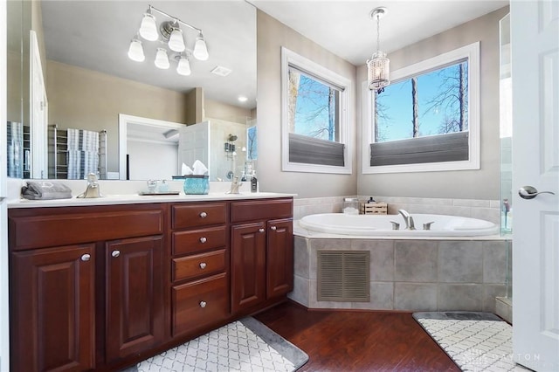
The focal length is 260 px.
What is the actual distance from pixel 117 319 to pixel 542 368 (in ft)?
7.12

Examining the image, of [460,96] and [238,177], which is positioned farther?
[460,96]

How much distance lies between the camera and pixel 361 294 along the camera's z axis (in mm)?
2020

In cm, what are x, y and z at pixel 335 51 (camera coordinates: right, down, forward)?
(71, -169, 328)

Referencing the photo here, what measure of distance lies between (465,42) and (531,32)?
1750mm

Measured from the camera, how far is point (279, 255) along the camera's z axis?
2078 mm

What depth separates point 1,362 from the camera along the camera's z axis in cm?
90

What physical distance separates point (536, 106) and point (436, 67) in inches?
79.4

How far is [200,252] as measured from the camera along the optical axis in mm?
1618

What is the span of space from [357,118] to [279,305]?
2.68 m

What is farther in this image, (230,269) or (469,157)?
(469,157)

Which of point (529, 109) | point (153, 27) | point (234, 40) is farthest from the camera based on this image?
point (234, 40)

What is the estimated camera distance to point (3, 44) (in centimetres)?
88

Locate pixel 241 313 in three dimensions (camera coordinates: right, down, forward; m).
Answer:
(-0.27, 0.91, 1.87)

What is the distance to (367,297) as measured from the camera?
202 centimetres

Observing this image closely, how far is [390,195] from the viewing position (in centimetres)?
333

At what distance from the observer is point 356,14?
260 centimetres

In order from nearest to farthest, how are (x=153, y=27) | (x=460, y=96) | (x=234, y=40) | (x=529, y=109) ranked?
(x=529, y=109), (x=153, y=27), (x=234, y=40), (x=460, y=96)

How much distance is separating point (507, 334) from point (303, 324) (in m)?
1.31

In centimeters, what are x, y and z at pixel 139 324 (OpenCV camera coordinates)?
(-74, 73, 138)

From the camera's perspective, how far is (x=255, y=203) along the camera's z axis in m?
1.93

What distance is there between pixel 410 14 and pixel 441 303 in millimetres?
2686
